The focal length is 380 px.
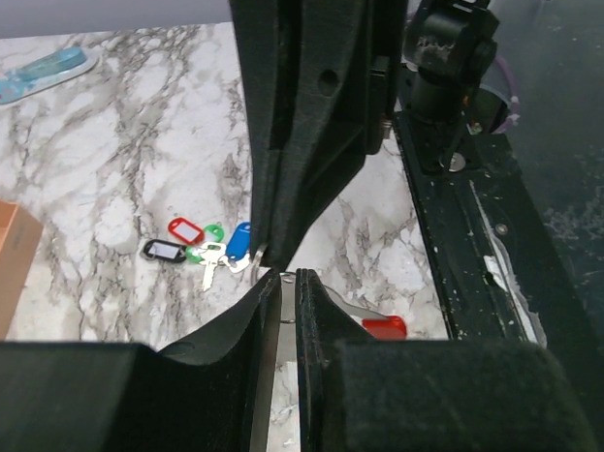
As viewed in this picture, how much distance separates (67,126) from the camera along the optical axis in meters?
0.511

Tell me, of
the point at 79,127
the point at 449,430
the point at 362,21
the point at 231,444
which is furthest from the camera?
the point at 79,127

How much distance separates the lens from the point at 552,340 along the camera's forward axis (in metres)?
0.333

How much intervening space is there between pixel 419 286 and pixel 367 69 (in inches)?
10.31

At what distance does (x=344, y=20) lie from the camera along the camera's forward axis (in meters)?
0.130

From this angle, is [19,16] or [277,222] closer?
[277,222]

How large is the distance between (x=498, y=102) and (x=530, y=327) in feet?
1.014

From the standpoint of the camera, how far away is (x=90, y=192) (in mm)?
449

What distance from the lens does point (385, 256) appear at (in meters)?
0.388

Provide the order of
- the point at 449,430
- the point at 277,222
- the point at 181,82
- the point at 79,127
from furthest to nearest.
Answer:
the point at 181,82 > the point at 79,127 > the point at 277,222 > the point at 449,430

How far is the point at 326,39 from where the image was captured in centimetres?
13.4

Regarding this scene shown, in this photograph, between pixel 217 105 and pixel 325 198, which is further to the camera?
pixel 217 105

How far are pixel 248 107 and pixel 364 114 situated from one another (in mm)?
54

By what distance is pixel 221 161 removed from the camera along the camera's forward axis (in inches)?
18.35

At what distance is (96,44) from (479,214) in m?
0.625

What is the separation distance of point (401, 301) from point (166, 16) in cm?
60.3

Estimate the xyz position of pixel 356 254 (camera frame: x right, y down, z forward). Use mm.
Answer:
(56, 29, 391)

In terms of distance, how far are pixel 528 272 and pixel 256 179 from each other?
32.7 centimetres

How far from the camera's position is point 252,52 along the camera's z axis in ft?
0.477

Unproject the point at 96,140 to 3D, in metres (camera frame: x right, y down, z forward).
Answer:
(-0.267, -0.111, 0.495)

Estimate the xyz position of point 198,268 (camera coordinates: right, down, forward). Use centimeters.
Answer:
(-10.6, 4.4, 39.0)

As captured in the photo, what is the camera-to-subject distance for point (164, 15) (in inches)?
25.14

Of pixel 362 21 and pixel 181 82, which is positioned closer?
pixel 362 21
